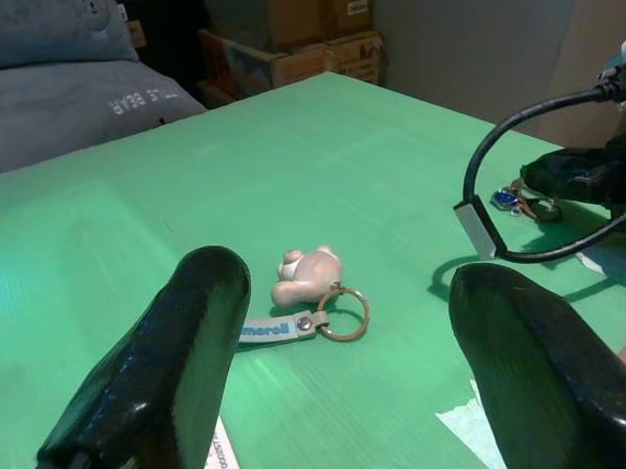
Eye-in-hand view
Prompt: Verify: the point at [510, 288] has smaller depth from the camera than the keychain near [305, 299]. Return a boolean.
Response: True

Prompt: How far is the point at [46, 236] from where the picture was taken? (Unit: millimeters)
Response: Roughly 326 mm.

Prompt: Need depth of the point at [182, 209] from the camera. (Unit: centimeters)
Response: Roughly 34 cm.

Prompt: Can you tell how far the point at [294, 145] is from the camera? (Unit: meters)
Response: Roughly 0.42 m.

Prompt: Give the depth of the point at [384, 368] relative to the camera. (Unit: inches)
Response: Roughly 9 in.

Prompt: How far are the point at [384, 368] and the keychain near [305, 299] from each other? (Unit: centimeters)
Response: Roughly 5 cm.

